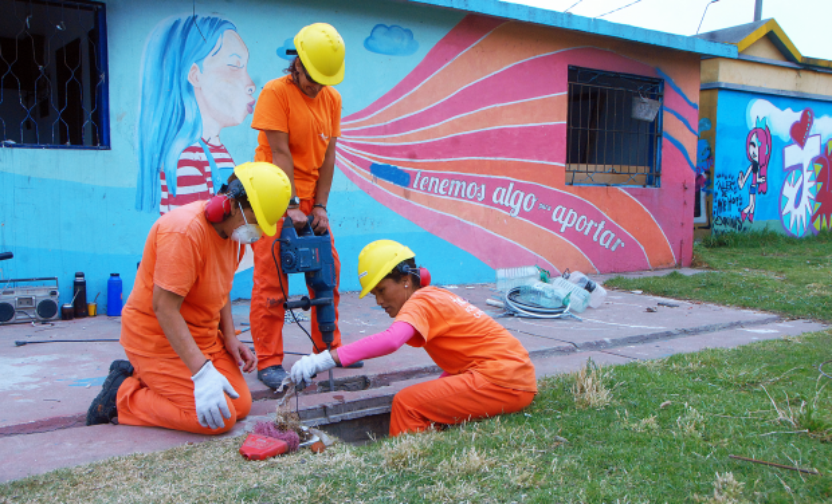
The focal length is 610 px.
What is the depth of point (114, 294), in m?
5.59
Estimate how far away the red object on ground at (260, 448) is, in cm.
265.6
